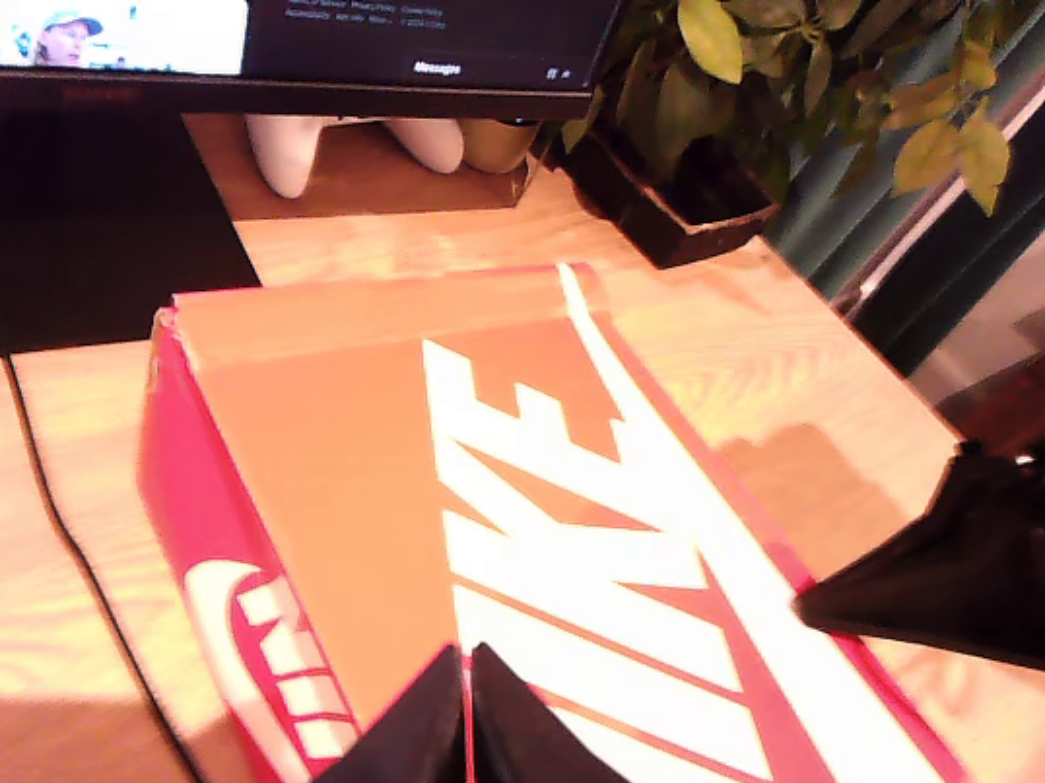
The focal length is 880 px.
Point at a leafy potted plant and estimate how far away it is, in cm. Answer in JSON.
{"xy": [715, 88], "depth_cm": 54.9}
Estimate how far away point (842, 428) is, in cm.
62.6
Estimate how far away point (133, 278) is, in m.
0.476
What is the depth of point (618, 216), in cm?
67.2
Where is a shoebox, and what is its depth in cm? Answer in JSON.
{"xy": [391, 471], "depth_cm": 31.9}
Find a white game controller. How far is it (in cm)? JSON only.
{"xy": [282, 140], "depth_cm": 54.3}
